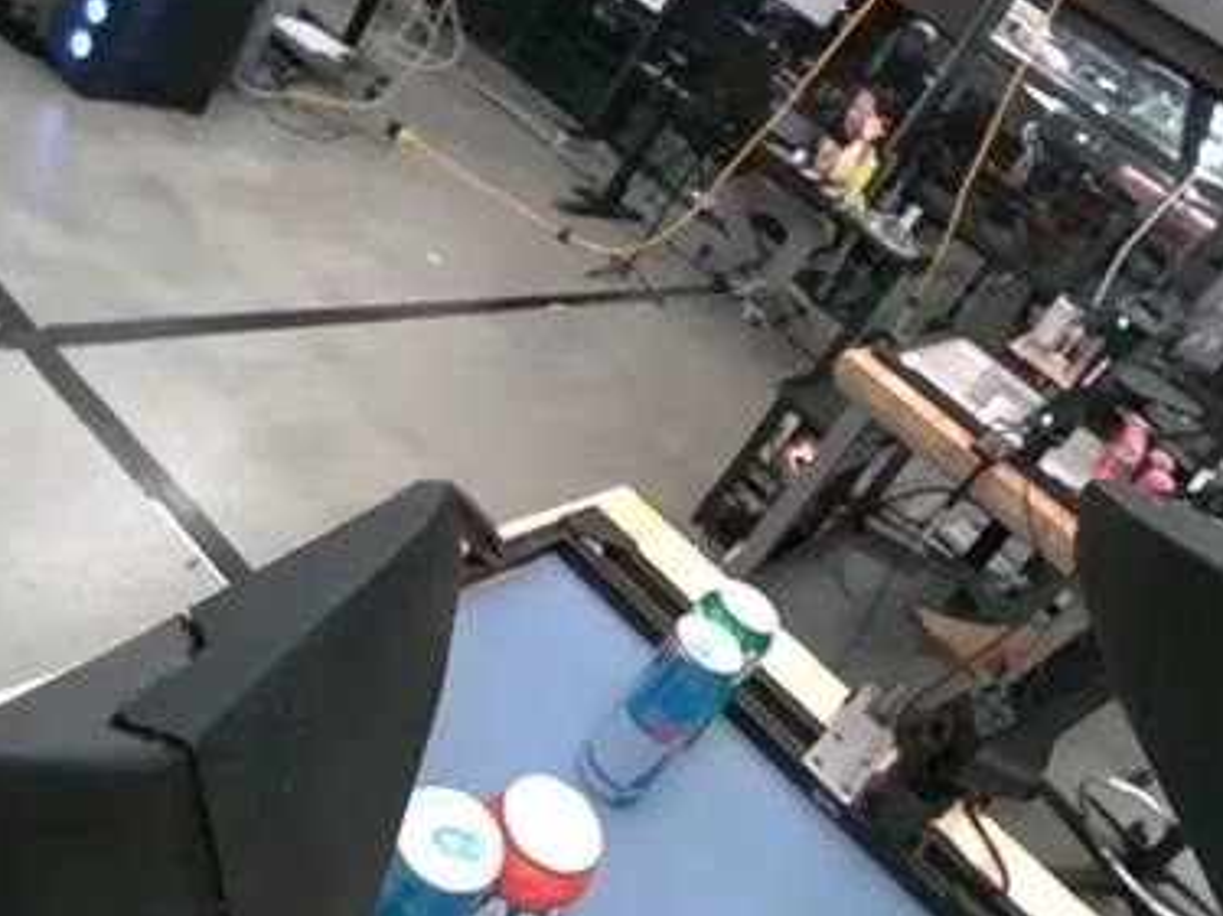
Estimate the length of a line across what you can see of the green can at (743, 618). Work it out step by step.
Actual size ≈ 5.8 cm
Endpoints: (719, 588), (767, 649)
Size in pixels = √((767 - 719)² + (649 - 588)²) = 78 px
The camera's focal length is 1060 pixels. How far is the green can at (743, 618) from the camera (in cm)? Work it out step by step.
Distance = focal length · actual size / size in pixels = 1060 · 5.8 / 78 = 78.8 cm
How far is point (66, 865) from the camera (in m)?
0.049
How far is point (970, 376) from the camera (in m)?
2.384
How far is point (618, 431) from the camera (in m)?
3.219
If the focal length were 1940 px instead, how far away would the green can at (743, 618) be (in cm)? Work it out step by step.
Distance = focal length · actual size / size in pixels = 1940 · 5.8 / 78 = 144.3 cm
